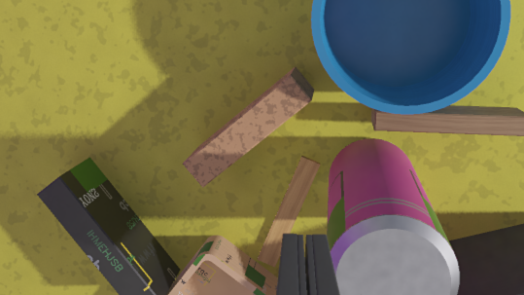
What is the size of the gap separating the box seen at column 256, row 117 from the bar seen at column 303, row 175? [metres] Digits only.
0.028

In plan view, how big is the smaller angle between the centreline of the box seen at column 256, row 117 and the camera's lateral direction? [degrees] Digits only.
40

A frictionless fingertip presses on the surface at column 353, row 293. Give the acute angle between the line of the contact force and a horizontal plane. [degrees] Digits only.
90

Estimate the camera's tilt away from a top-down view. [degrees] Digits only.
17

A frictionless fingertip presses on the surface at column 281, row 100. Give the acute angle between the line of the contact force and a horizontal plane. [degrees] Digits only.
90

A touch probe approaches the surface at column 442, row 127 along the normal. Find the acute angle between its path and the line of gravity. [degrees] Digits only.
2

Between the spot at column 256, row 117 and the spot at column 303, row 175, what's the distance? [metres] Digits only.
0.064

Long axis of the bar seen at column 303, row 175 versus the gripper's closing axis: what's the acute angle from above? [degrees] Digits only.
69

